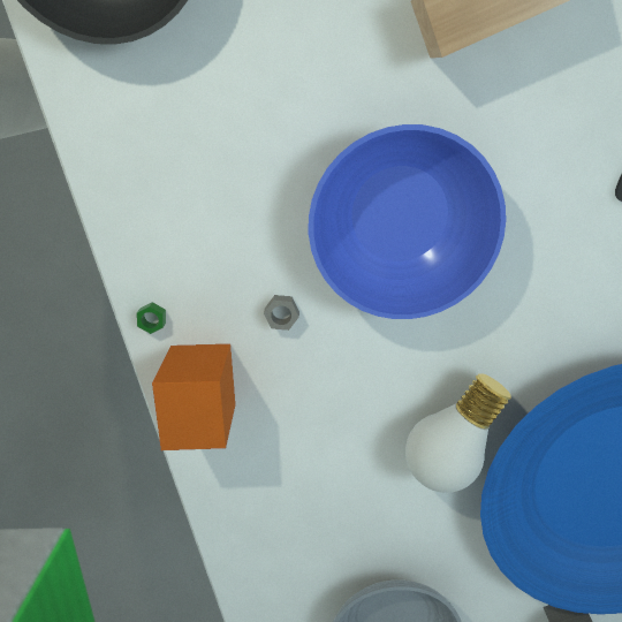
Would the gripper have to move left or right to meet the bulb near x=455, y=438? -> For the bulb near x=455, y=438, it's right.
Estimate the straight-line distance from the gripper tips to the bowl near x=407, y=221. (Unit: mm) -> 311 millimetres in a straight line.
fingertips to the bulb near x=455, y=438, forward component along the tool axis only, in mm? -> Roughly 266 millimetres ahead of the tips.
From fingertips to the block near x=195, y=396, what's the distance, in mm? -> 294 millimetres.
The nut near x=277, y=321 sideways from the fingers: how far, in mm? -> Close to 57 millimetres to the left.
